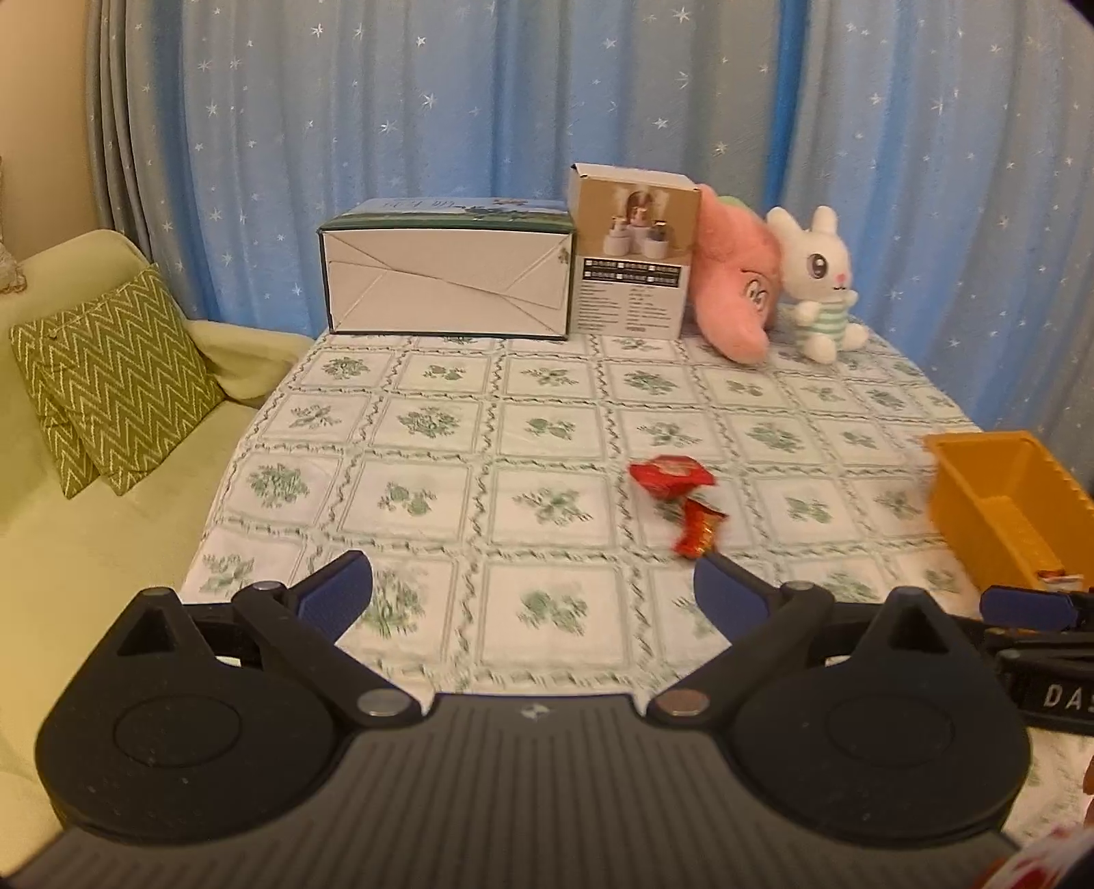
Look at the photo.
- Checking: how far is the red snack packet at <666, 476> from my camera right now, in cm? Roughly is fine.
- 33 centimeters
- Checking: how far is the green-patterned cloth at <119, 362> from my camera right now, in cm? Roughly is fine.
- 77 centimeters
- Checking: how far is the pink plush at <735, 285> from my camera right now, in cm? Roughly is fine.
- 55 centimeters
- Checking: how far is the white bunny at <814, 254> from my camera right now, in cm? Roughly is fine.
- 51 centimeters
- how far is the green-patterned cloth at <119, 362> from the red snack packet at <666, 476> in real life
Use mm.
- 1039 millimeters
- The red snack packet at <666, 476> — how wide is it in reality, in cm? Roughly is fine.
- 3 centimeters
